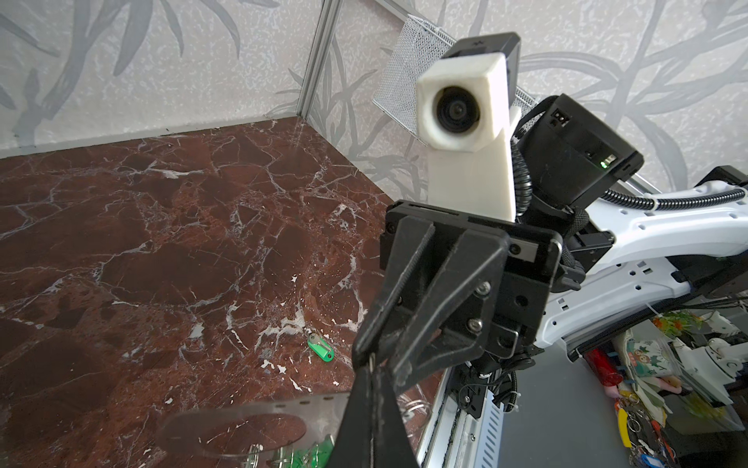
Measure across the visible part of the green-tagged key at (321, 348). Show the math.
Actual size ≈ 5.2 cm
Opposite edges: (307, 335), (332, 358)
Size in pixels = √((332 − 307)² + (358 − 335)²) = 34 px
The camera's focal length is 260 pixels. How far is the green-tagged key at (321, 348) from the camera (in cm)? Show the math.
Depth = focal length × actual size ÷ size in pixels = 260 × 5.2 ÷ 34 = 39.8 cm
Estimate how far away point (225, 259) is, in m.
0.434
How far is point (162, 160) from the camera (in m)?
0.496
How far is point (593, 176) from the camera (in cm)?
16.6
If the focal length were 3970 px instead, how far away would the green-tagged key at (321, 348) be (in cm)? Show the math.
Depth = focal length × actual size ÷ size in pixels = 3970 × 5.2 ÷ 34 = 607.2 cm
